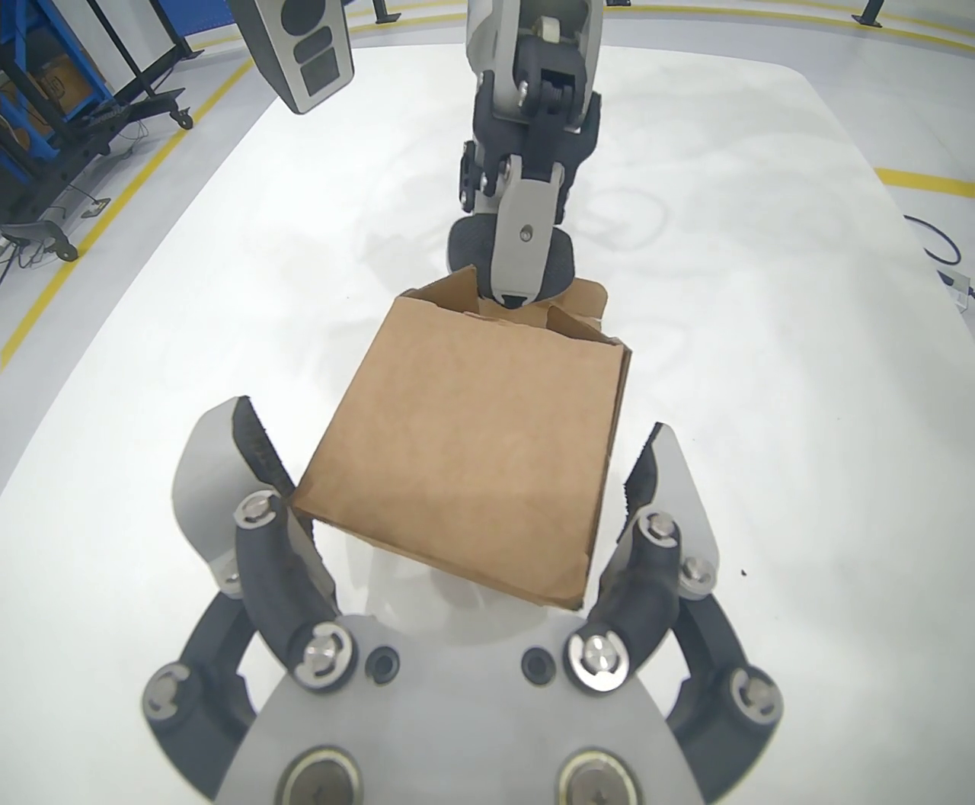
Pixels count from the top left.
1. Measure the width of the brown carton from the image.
7.9cm
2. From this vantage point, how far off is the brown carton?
9.8cm
